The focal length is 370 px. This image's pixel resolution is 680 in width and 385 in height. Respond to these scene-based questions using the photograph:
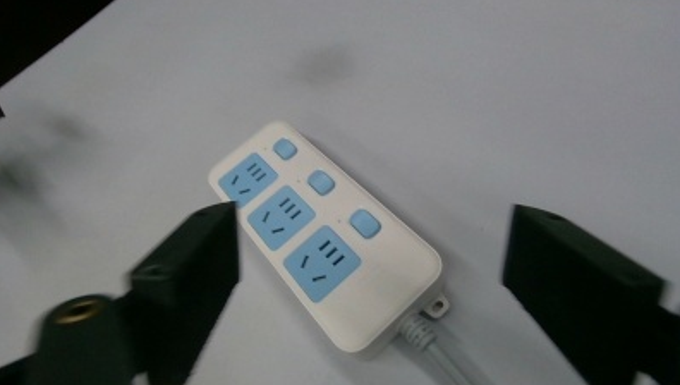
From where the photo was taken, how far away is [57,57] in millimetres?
494

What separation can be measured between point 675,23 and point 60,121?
564 millimetres

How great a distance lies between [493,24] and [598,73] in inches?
3.58

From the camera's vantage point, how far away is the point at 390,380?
0.635 ft

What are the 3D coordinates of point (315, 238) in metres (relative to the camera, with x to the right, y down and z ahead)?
(-0.014, 0.026, 0.216)

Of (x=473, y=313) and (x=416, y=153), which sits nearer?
(x=473, y=313)

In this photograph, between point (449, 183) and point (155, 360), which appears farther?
point (449, 183)

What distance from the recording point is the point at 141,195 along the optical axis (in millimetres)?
313

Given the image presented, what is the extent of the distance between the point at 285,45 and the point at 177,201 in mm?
186

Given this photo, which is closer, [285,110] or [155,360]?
[155,360]

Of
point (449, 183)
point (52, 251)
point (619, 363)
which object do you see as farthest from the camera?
point (52, 251)

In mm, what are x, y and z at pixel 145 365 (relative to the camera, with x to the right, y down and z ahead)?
(-36, 32, 68)

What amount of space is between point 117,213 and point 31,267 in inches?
3.25

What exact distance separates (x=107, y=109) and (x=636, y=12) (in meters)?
0.484

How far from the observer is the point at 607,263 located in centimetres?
7.0

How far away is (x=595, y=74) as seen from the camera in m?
0.258

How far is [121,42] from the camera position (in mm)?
468

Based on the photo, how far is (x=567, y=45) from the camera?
277 mm

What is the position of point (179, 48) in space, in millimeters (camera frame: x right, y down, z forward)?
(-182, -163, 421)

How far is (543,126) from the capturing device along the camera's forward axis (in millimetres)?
248

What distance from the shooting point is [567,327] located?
3.09 inches

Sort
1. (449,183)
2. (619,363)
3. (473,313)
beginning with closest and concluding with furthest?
(619,363)
(473,313)
(449,183)

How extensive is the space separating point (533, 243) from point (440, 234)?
0.143m
